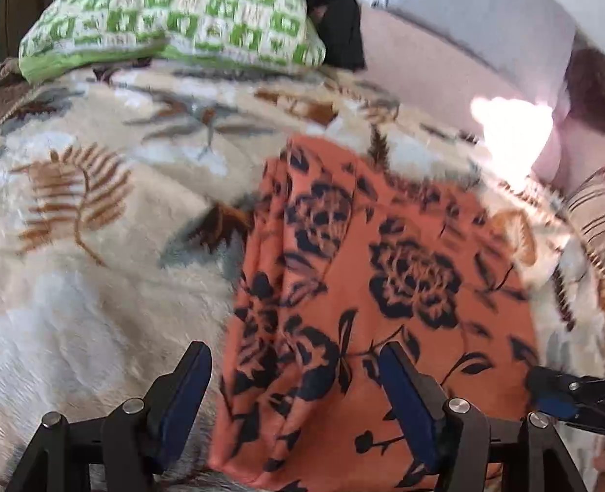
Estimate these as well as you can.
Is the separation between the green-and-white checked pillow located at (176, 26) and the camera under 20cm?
no
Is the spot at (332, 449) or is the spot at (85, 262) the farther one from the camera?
the spot at (85, 262)
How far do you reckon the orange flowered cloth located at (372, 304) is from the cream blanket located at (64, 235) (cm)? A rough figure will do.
21cm
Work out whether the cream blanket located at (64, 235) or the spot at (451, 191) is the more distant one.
the spot at (451, 191)
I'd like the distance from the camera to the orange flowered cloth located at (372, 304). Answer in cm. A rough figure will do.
16cm
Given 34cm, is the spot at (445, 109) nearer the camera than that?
no
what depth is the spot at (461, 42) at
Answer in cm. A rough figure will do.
52cm
